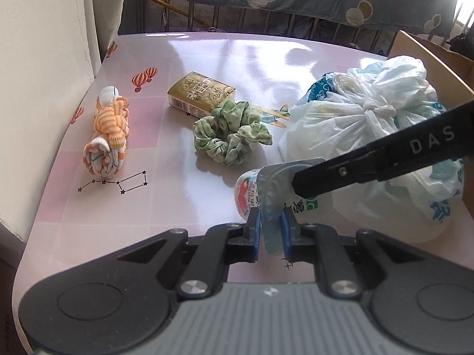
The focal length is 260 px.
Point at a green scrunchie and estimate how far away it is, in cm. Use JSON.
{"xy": [232, 137], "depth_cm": 26.1}
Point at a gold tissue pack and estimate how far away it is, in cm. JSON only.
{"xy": [201, 94], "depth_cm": 30.5}
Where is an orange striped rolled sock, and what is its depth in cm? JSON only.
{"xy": [108, 139], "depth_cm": 21.9}
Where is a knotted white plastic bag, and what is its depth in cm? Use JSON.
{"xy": [364, 122], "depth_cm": 24.3}
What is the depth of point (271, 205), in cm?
15.1
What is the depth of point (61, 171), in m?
0.22
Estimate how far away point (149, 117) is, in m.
0.30
